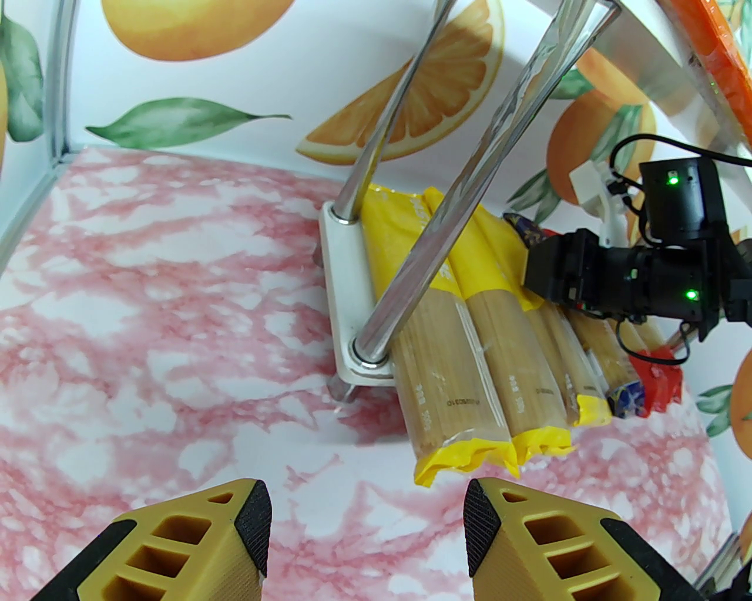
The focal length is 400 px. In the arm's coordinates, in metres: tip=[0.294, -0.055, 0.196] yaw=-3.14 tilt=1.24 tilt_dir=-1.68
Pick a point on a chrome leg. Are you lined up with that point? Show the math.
Chrome leg: pixel (578, 22)
Spot straight below the gripper: (258, 553)
Gap right in the picture ~ 0.050 m
Gap up in the picture ~ 0.116 m
Picture right, in the arm's axes = (cos(yaw), sin(yaw)) = (cos(-3.14), sin(-3.14)) = (-1.000, -0.002)
Picture up, in the arm's axes = (-sin(yaw), cos(yaw)) = (0.002, -1.000)
Move = gap right * picture right + gap up * picture up = 0.050 * (-1.000, -0.002) + 0.116 * (0.002, -1.000) = (-0.050, -0.116) m
Target = tip + move = (0.294, -0.055) + (-0.050, -0.116) = (0.244, -0.171) m
Length of the move = sqrt((-0.050)**2 + (-0.116)**2) = 0.126 m
Lined up (within 0.02 m)? 0.126 >= 0.02, so no
